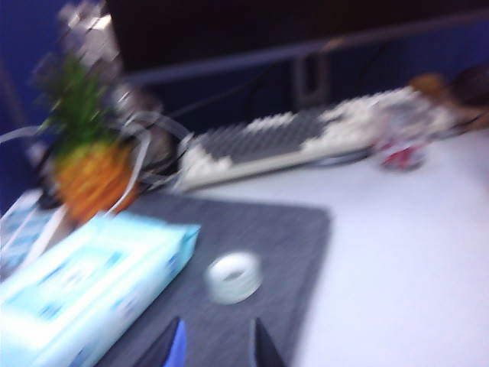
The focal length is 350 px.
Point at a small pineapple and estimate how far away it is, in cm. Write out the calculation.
Position in the image: (92, 160)
Opposite edges: (73, 55), (100, 209)
Size in pixels = sqrt((100 - 73)^2 + (209 - 55)^2) = 156 px
Actual size: about 19.6 cm
Depth = focal length * actual size / size in pixels = 350 * 19.6 / 156 = 44.0 cm
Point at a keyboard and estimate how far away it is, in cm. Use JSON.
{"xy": [341, 133], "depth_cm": 56.2}
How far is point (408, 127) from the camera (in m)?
0.478
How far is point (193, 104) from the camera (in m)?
0.644
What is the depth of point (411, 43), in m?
0.678
